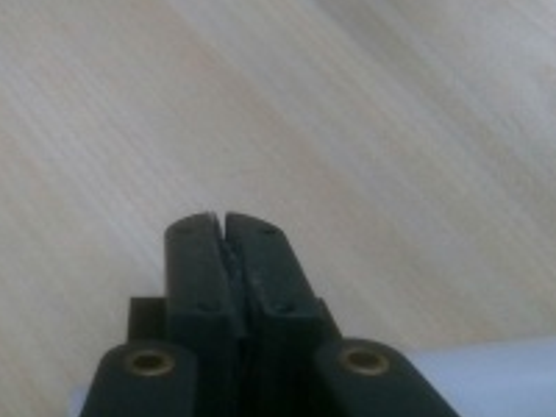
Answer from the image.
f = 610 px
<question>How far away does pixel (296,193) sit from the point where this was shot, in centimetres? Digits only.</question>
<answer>14.2</answer>
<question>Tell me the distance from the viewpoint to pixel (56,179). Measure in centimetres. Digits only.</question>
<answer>13.0</answer>
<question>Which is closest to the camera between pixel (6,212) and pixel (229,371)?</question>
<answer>pixel (229,371)</answer>
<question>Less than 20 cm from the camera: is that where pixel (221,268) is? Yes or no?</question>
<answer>yes</answer>
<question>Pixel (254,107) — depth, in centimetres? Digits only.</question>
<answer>15.0</answer>
